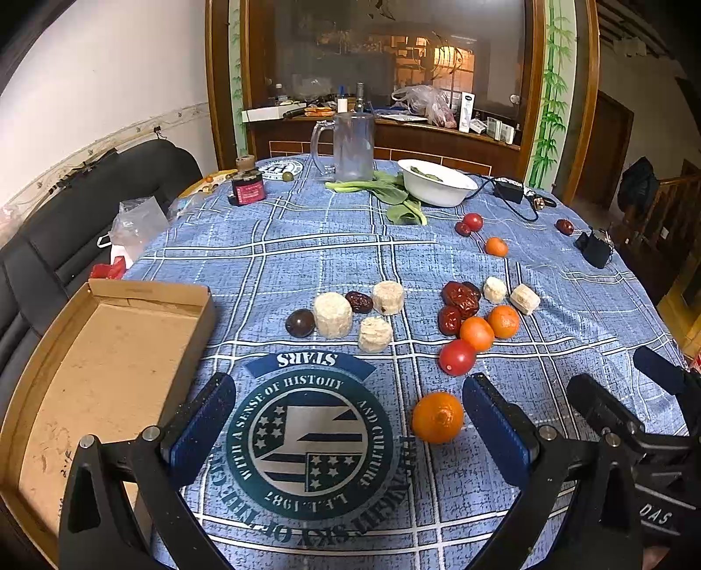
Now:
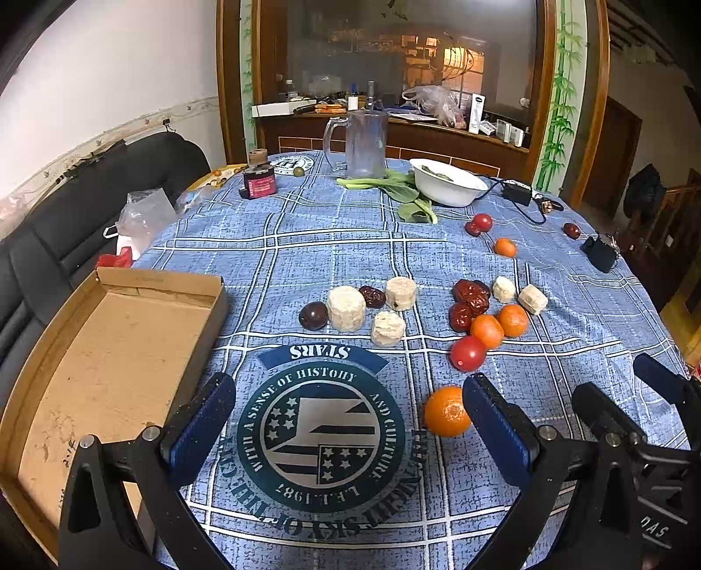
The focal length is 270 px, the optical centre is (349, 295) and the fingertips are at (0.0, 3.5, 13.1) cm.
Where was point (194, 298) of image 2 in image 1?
[182, 308]
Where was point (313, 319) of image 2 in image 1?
[300, 327]
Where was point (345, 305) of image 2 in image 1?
[330, 312]
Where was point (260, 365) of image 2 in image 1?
[248, 374]
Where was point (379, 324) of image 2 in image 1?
[365, 330]
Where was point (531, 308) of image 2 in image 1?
[523, 308]
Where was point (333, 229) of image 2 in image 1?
[320, 234]
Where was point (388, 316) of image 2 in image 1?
[374, 322]
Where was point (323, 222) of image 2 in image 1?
[310, 228]
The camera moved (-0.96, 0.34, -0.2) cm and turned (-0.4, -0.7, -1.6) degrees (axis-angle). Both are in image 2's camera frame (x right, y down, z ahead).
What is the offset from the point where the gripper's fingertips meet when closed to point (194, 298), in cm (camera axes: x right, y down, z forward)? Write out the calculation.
Same point in image 1: (182, 308)
Lens distortion: too large to triangulate
Depth by eye ~ 24.3 cm
Right of the camera ~ -15.8 cm
Down from the camera ~ 0.3 cm
From the fingertips = (right, down, depth) - fingertips = (-15.8, 0.3, 24.3) - (0.0, 3.5, 13.1) = (-15.8, -3.2, 11.2) cm
Would closing now pinch that exact spot? no
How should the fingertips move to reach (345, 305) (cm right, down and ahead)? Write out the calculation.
Same point in image 1: (330, 312)
Lens distortion: small
Without the rotation = (330, 312) rotated by (0.4, 0.7, 1.6) degrees = (333, 310)
Disparity in x = 333 - 345 = -12 px
Pixels from centre = 333 - 349 = -16 px
Depth = (focal length * move right - pixels from centre * move ahead) / disparity = (270 * (-0.96) - (-16) * (-0.2)) / (-12) = (-259.2 - 3.2) / (-12) = -262.4 / (-12) = 21.9 cm
Right of the camera = (x - centre x) * depth / focal length = (345 - 349) * 21.9 / 270 = -0.3 cm
Down from the camera = (y - centre y) * depth / focal length = (305 - 295) * 21.9 / 270 = 0.8 cm
From the fingertips = (right, down, depth) - fingertips = (-0.3, 0.8, 21.9) - (0.0, 3.5, 13.1) = (-0.3, -2.7, 8.8) cm
Would closing now pinch that exact spot? no
